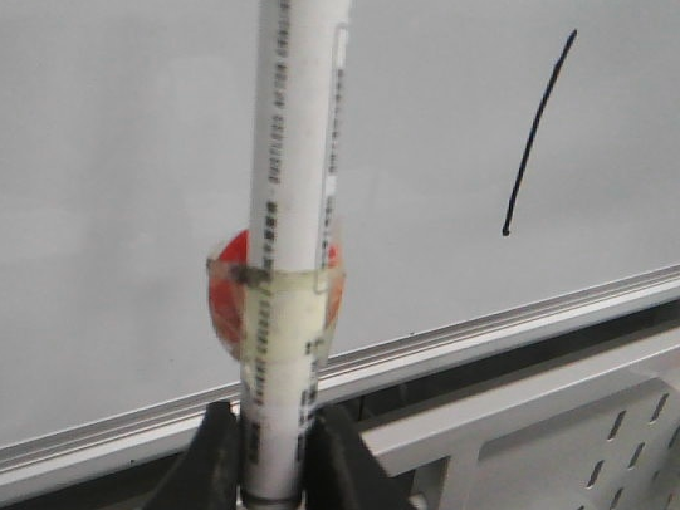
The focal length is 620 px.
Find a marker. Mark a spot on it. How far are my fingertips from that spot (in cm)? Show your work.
Where the fingertips would meet: at (276, 449), depth ~ 11.6 cm
Marker: at (304, 32), depth ~ 9.2 cm
Ahead = object depth - fingertip depth = 9.2 - 11.6 = -2.4 cm
Right of the fingertips ~ 0.4 cm
Down from the fingertips ~ -6.9 cm
Straight-line distance = sqrt(ahead**2 + right**2 + down**2) = sqrt((-2.4)**2 + 0.4**2 + (-6.9)**2) = 7.3 cm
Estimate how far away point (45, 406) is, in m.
0.183
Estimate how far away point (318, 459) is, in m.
0.096
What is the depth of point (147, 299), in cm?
18.2
